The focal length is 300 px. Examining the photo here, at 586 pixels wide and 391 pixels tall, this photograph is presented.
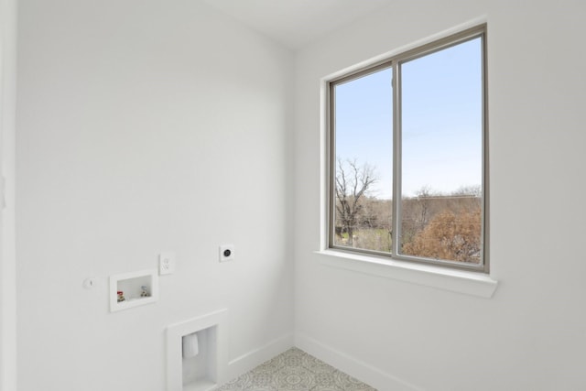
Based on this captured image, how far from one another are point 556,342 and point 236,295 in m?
1.74

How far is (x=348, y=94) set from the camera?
2.30 metres

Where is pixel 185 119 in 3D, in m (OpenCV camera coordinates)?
(-0.65, -0.46, 1.82)

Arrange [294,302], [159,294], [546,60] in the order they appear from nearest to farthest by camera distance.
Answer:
[546,60] < [159,294] < [294,302]

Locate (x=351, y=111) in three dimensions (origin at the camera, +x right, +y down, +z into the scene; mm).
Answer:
(445, -644, 2295)

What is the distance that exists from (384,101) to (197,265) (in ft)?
5.45

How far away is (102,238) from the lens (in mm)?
1510

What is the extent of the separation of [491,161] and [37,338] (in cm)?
229

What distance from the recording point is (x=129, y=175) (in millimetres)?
1605

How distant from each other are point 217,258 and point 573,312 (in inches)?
72.7

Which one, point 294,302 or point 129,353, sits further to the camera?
point 294,302

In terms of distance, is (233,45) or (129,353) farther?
(233,45)

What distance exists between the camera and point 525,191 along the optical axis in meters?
1.41

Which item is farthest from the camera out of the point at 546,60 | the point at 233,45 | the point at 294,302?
the point at 294,302

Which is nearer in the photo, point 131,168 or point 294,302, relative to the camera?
point 131,168

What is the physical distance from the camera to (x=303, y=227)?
2.45 metres

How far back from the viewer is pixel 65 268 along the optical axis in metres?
1.41

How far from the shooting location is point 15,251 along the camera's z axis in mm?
1267

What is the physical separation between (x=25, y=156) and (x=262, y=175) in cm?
134

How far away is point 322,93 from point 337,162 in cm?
55

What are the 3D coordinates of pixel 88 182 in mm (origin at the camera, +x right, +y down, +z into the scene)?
(-1005, -63, 1475)

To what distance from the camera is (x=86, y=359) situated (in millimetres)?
1459

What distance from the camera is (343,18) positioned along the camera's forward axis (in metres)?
2.07
